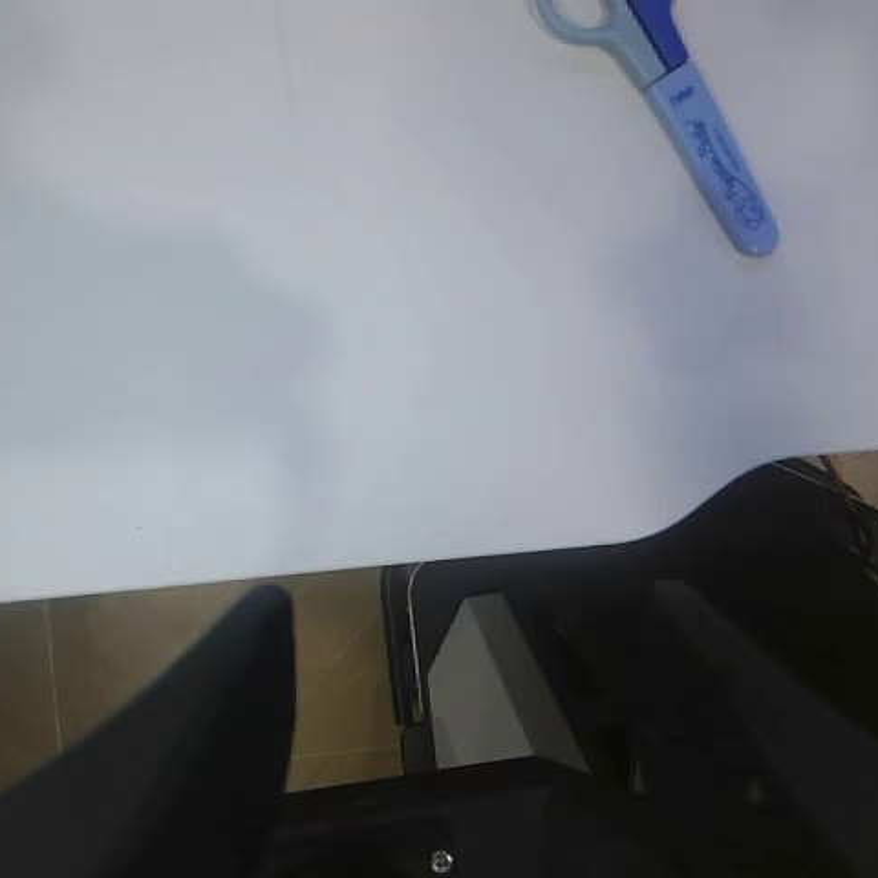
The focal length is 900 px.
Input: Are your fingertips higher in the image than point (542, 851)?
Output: Yes
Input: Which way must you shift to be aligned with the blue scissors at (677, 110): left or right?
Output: Right
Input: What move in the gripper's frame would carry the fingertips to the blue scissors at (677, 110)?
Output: Right: 71 mm; up: 58 mm; forward: 214 mm
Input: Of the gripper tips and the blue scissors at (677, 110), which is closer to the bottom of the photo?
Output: The gripper tips
